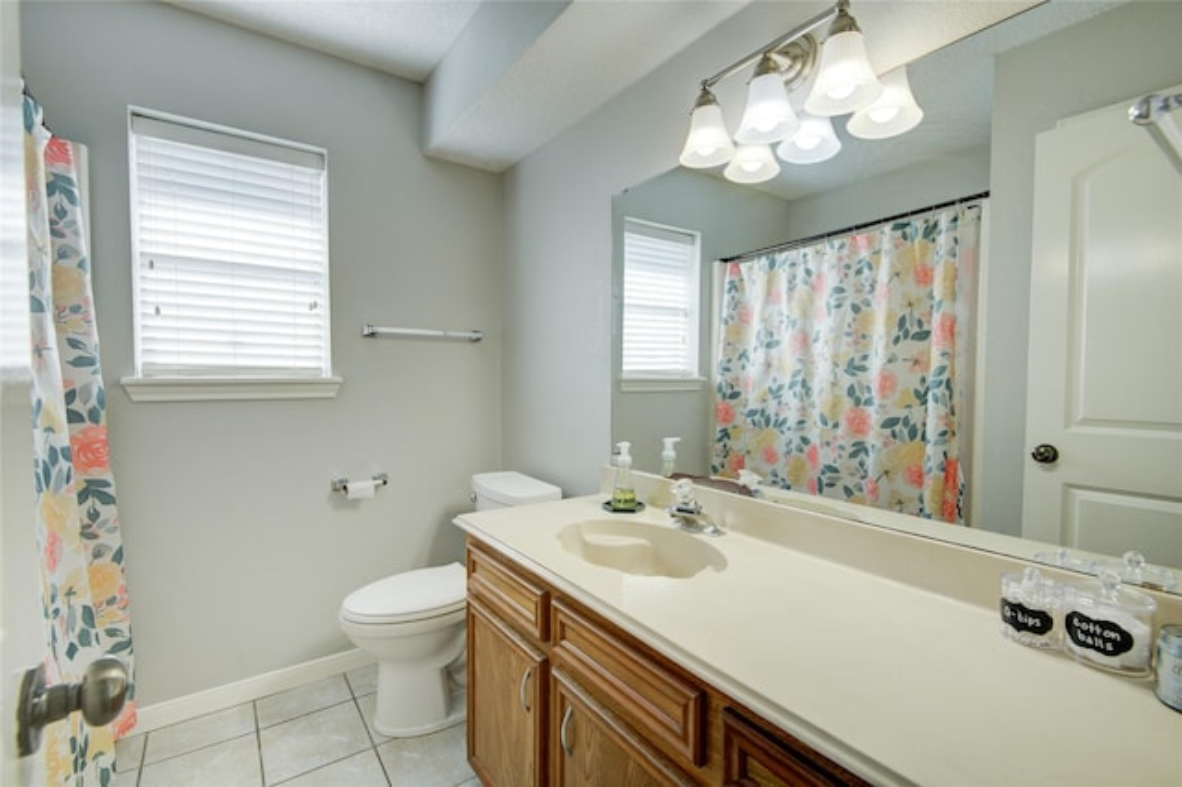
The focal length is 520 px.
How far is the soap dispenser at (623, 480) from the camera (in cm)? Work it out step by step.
Edges: (623, 441), (623, 511)
Real size ≈ 22.3 cm
Size in the image = 511 - 441 = 70 px
Distance from the camera = focal length * real size / size in the image = 520 * 22.3 / 70 = 165.7 cm
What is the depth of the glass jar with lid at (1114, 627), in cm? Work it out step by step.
Edges: (1105, 578), (1105, 670)
Real size ≈ 13.4 cm
Size in the image = 670 - 578 = 92 px
Distance from the camera = focal length * real size / size in the image = 520 * 13.4 / 92 = 75.7 cm
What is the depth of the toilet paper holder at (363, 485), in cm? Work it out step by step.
Edges: (330, 490), (388, 482)
Real size ≈ 24.4 cm
Size in the image = sqrt((388 - 330)^2 + (490 - 482)^2) = 59 px
Distance from the camera = focal length * real size / size in the image = 520 * 24.4 / 59 = 215.1 cm
